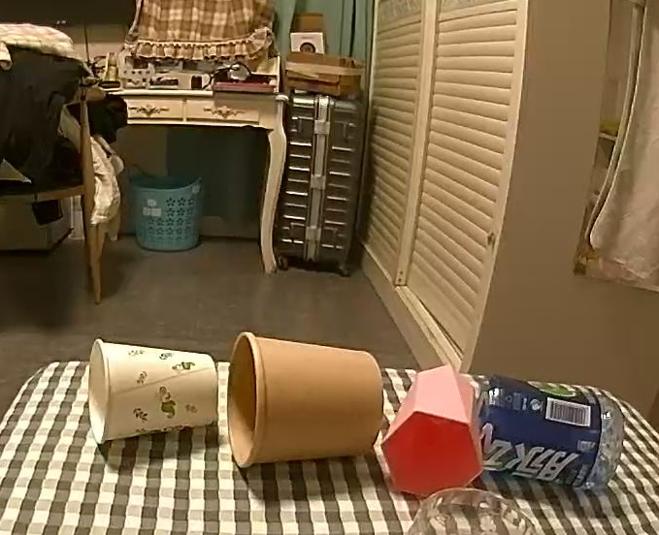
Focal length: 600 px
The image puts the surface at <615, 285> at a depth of 1.35m.
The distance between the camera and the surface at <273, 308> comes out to 2.06m.
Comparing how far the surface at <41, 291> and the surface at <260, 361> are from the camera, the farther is the surface at <41, 291>.
